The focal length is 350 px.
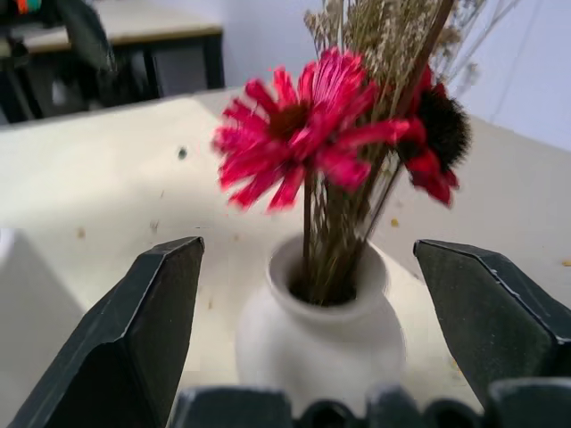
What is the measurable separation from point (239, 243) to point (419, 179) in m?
0.250

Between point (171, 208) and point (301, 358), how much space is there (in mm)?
293

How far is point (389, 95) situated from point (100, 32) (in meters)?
0.153

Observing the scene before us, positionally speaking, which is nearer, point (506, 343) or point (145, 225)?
point (506, 343)

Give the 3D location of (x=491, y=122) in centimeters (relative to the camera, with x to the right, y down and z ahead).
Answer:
(34.8, -15.1, 57.9)

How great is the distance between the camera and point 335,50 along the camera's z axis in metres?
0.112

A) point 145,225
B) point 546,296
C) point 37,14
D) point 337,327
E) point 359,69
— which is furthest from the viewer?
point 145,225

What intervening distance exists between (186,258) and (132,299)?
1.00 inches

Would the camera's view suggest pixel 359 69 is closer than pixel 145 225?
Yes

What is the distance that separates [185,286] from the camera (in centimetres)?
8.7

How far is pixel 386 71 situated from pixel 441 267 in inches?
2.49

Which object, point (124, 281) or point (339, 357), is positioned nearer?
point (124, 281)

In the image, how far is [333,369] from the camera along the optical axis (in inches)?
5.66

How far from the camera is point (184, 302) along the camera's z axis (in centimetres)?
8.5

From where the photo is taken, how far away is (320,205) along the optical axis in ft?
0.450

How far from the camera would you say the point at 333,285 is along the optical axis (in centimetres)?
15.8

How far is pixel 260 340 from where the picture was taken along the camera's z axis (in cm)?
15.6

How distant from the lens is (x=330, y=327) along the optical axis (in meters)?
0.142

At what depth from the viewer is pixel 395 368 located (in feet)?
0.536

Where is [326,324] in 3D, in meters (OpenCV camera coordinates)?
(0.018, 0.045, 0.142)

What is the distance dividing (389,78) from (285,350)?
0.112 m

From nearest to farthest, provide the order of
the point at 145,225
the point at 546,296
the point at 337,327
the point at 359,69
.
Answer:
the point at 546,296, the point at 359,69, the point at 337,327, the point at 145,225

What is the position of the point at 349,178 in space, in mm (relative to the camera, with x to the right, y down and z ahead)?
(19, -10, 100)
